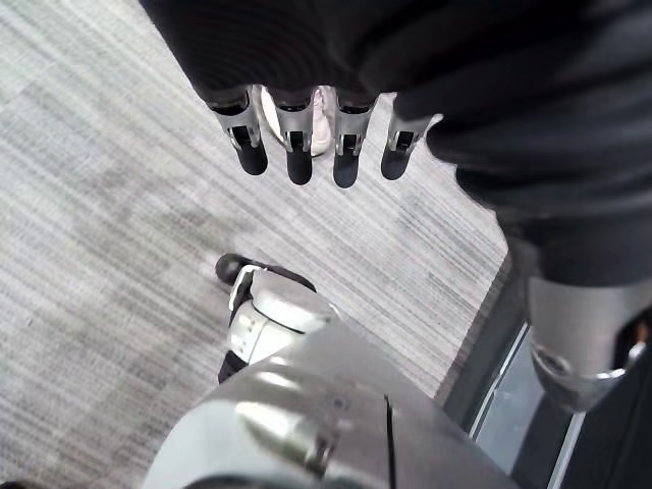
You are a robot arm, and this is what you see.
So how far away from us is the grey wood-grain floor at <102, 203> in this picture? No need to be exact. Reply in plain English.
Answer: 0.50 m, roughly.
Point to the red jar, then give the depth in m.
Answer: I can't answer that: there isn't a red jar in the photo.
